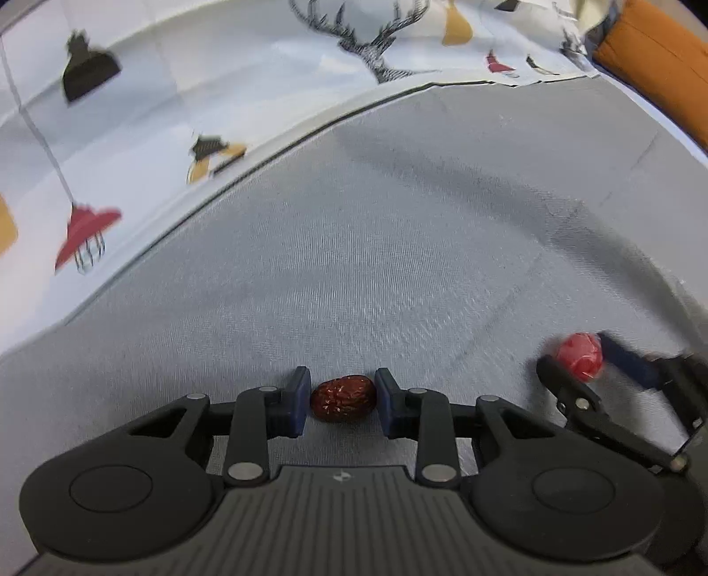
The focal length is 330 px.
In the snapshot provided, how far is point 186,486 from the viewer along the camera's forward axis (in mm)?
51

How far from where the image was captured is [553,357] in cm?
15.5

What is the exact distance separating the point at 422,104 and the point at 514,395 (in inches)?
10.77

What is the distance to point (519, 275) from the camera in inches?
7.35

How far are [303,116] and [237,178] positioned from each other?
9.1cm

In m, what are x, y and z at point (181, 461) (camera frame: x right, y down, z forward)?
(-0.036, 0.036, 0.059)

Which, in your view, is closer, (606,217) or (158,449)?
(158,449)

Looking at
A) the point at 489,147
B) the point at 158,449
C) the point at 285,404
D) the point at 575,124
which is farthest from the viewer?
the point at 575,124

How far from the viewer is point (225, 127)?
0.852 ft

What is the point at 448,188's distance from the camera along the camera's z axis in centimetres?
22.4

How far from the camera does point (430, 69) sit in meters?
0.342

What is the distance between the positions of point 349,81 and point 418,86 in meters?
0.074

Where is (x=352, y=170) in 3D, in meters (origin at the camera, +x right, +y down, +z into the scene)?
(0.005, -0.093, 0.233)

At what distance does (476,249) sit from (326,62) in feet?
0.855

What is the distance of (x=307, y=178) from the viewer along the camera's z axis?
23.0 cm

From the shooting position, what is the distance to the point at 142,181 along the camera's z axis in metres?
0.234

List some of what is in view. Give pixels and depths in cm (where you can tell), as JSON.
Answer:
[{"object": "white cloth", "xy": [221, 88], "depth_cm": 25.2}, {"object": "orange cushion", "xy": [663, 65]}, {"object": "grey cloth", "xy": [398, 266], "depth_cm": 19.2}, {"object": "dark red wrinkled date", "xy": [343, 397], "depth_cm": 13.6}, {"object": "red fruit", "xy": [578, 356], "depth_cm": 14.2}]

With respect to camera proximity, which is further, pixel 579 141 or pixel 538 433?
pixel 579 141
